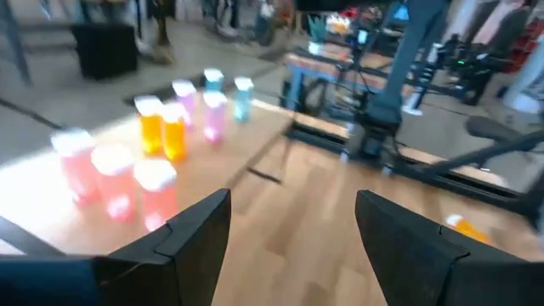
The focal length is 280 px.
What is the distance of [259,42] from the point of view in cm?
546.8

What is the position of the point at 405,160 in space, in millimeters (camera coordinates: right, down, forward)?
(335, 13, 695)

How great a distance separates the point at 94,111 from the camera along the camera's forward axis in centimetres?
234.2

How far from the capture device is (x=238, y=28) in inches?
213.24

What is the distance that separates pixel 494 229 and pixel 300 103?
149.8 cm

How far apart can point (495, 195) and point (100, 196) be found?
0.781 meters

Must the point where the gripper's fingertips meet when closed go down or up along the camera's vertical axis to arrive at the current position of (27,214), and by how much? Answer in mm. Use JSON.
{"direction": "down", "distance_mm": 31}

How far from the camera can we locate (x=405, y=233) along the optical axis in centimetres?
7.6

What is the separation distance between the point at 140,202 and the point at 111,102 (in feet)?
8.876

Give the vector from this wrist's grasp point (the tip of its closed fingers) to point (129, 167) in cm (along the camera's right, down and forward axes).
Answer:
(-12.4, -1.0, 10.8)

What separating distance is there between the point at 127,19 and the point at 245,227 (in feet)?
12.910

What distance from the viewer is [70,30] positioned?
276.7 cm

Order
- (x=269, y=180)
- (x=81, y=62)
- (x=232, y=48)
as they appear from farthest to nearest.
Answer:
(x=232, y=48), (x=81, y=62), (x=269, y=180)

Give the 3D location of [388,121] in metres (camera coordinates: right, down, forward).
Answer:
(0.266, -0.077, 0.638)

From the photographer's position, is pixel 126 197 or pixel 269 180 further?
pixel 269 180

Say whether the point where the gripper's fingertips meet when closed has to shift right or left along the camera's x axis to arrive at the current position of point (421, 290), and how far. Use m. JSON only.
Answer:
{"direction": "right", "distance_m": 0.028}

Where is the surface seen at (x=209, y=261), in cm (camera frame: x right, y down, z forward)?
(-1.8, 3.0, 7.7)

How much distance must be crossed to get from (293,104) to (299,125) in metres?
1.145

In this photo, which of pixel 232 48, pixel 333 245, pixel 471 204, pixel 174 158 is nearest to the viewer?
pixel 174 158

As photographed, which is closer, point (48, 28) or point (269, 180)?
point (269, 180)

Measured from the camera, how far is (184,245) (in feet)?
0.204

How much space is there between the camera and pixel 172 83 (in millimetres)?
3182

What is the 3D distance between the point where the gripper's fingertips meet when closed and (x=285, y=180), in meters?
0.474

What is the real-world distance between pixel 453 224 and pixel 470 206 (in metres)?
0.124

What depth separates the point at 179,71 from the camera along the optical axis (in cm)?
355.3

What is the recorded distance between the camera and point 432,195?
0.622 metres

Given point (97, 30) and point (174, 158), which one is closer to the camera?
point (174, 158)
